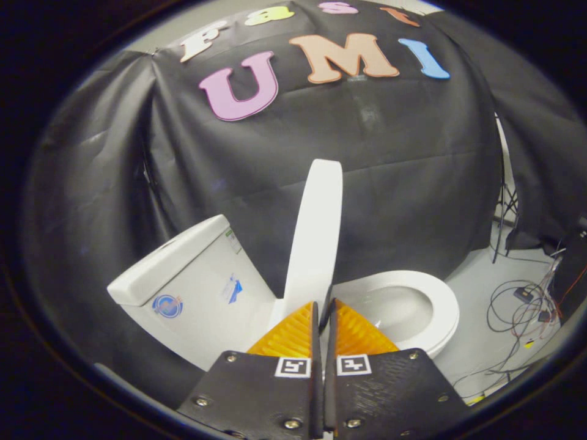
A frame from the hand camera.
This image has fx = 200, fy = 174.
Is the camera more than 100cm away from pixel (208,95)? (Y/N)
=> N
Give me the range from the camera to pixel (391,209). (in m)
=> about 0.675m
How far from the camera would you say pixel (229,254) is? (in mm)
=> about 454mm
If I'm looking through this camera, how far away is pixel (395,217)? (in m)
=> about 0.680m
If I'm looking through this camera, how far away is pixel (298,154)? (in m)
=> about 0.666m
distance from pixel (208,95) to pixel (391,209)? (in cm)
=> about 90.8cm
